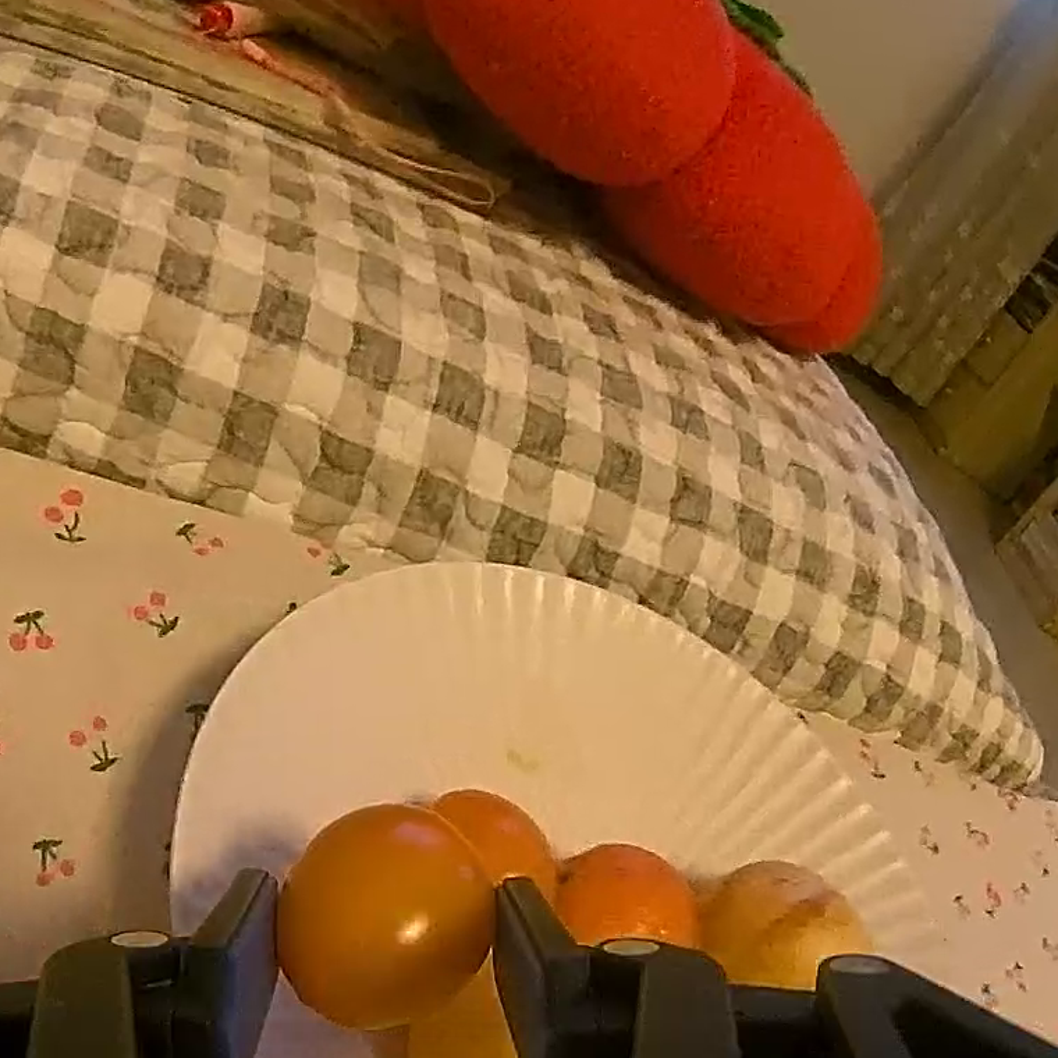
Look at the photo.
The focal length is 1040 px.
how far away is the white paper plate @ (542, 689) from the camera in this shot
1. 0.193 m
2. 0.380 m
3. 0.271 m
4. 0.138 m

3. 0.271 m

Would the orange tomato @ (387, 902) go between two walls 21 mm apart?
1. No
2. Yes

1. No

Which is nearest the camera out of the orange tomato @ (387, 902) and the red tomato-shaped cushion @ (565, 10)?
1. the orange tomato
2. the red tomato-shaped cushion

1. the orange tomato

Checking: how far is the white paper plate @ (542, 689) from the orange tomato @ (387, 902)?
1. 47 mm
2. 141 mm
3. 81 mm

2. 141 mm

